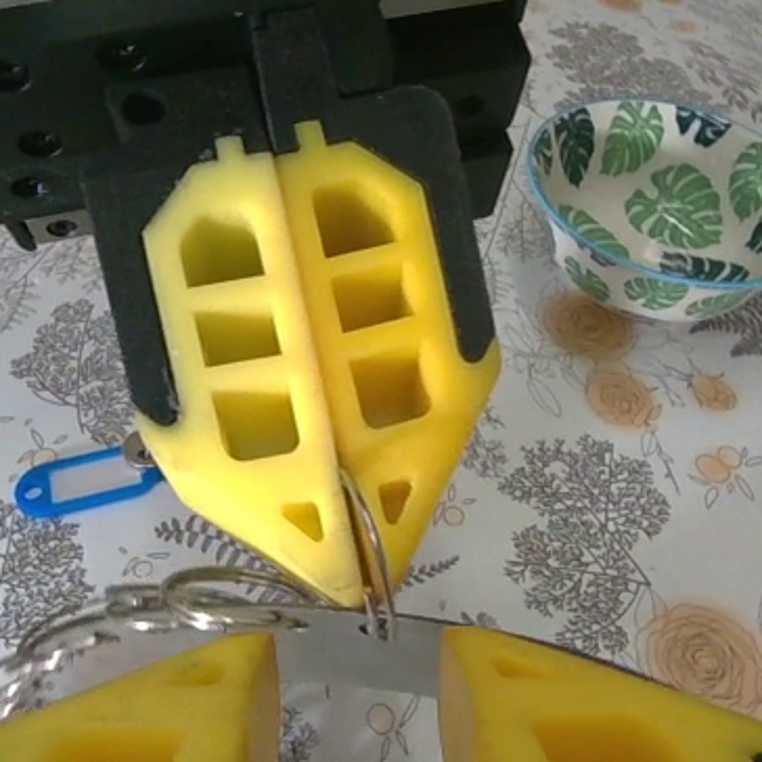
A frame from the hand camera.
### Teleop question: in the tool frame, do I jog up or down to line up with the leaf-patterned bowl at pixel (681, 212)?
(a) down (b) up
a

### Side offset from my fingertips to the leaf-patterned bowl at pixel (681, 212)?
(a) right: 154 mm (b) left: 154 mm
a

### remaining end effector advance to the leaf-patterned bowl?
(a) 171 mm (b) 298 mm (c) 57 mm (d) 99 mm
b

